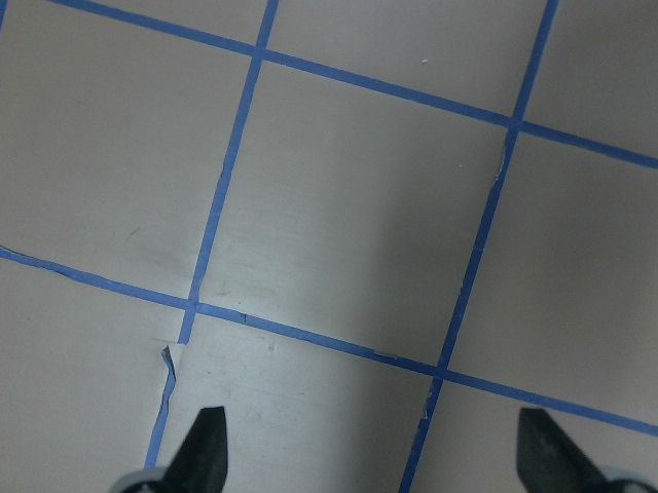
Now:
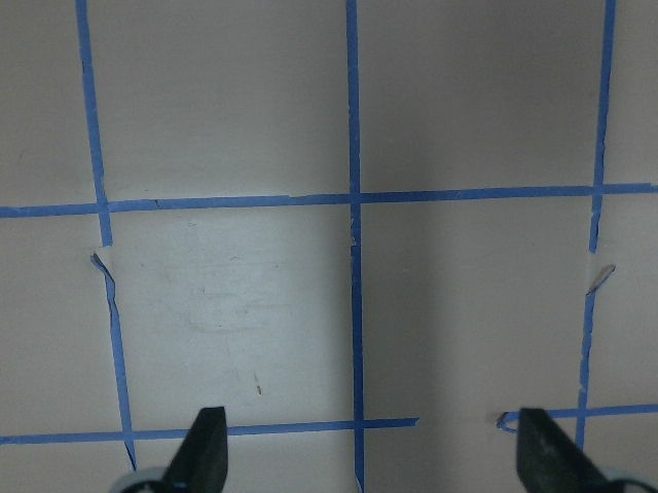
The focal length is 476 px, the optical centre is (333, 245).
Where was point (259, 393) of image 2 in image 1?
out of view
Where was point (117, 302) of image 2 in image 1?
[171, 401]
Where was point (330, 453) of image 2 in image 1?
out of view
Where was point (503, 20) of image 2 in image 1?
[635, 249]
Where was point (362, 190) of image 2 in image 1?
[449, 367]
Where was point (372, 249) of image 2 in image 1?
[441, 428]
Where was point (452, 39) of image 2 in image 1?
[581, 252]
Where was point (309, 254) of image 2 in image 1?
[376, 413]
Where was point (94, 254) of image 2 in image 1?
[166, 347]
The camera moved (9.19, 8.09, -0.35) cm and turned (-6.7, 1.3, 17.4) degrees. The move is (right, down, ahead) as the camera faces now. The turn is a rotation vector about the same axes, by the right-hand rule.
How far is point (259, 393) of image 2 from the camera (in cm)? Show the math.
Same point in image 1: out of view, so can't triangulate
Estimated depth ≈ 49.6 cm
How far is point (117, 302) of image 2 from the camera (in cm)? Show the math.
Same point in image 1: (171, 401)
Lens distortion: small
Corrected for the turn = (171, 401) rotated by (6.7, -1.3, -17.4) degrees = (210, 384)
Disparity in x = 210 − 117 = 93 px
Pixels from centre = 210 − 333 = -123 px
Depth = (focal length × move right − pixels from centre × move ahead) / disparity = (476 × 9.19 − (-123) × (-0.35)) / 93 = (4374.44 − 43.05) / 93 = 4331.39 / 93 = 46.6 cm
